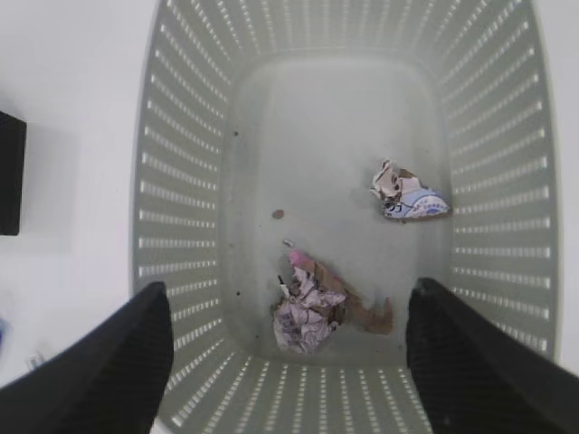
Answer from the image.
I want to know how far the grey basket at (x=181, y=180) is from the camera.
8.2 inches.
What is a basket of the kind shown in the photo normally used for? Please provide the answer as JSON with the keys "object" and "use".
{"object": "basket", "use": "holding or storing items"}
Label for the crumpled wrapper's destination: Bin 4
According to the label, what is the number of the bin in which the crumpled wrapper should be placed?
The crumpled wrapper should be placed in bin 4.
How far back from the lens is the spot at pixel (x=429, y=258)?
9.6 inches.
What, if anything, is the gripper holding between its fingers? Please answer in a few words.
Nothing.
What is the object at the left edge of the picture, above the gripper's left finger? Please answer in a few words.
A black, box-like object.
